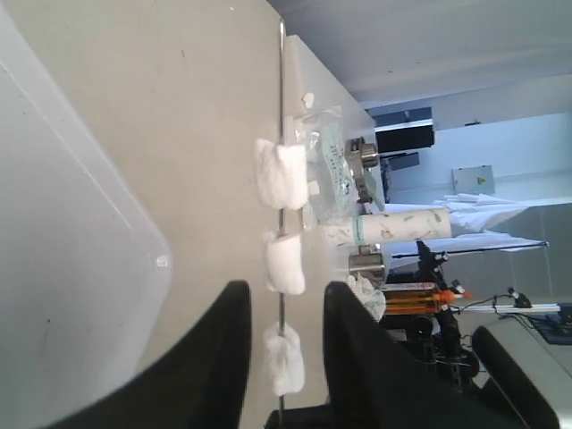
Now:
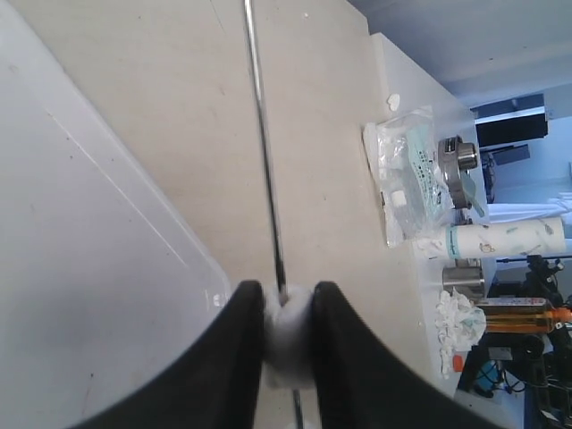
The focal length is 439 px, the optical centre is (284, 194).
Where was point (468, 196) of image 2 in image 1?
[370, 191]
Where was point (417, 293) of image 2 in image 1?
[328, 276]
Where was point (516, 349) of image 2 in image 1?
[409, 330]
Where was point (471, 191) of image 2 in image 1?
[372, 187]
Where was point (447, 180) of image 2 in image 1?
[352, 176]
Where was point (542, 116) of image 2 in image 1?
[430, 127]
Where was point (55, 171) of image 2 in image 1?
[12, 124]
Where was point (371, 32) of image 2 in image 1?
[288, 33]
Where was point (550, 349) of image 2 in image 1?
[438, 329]
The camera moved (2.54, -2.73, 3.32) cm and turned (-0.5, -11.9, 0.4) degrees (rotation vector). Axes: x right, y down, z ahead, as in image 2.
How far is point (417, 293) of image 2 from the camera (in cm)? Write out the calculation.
In image 1: (328, 276)
Lens distortion: small
With the camera's turn undone = (328, 276) rotated by (0.5, 11.9, -0.4) degrees = (424, 275)
Disparity in y = 275 - 293 = -18 px
Pixels from centre = 275 - 194 = 81 px
Depth = (focal length * move down - pixels from centre * move ahead) / disparity = (439 * (-2.73) - 81 * 3.32) / (-18) = (-1198.47 - 268.92) / (-18) = -1467.39 / (-18) = 81.5 cm
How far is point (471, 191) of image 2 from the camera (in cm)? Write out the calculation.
In image 1: (372, 187)
Lens distortion: small
With the camera's turn undone = (372, 187) rotated by (0.5, 11.9, -0.4) degrees = (472, 182)
Disparity in y = 182 - 191 = -9 px, too small to triangulate
Estimated depth ≈ 125.4 cm
